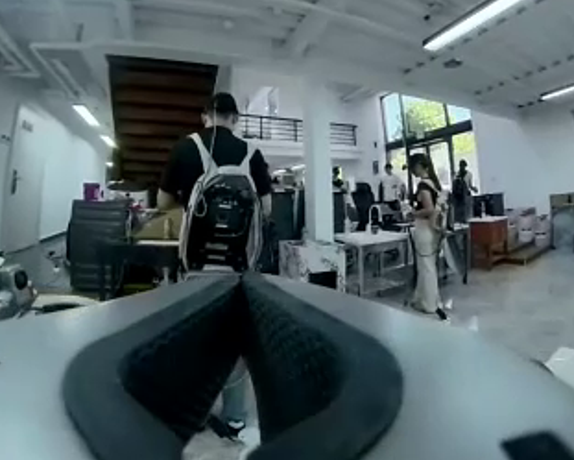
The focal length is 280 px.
**In terms of depth, which comes first from the camera: the hall near x=218, y=189 or the point at x=263, y=43?**
The hall near x=218, y=189

**Now determine: the point at x=130, y=169 or the point at x=233, y=252, which is farther from the camera?**
The point at x=130, y=169

**Distance of the point at x=327, y=193 from the lens?**
Roughly 2.90 m

**Would you say the point at x=87, y=224 sits under 3.8 m away from the camera? Return a boolean.**
True

**What's the depth to the point at x=0, y=248?**
Roughly 2.50 m

**How far is the point at x=28, y=108 from me, looking through this camera?**
Roughly 2.60 m

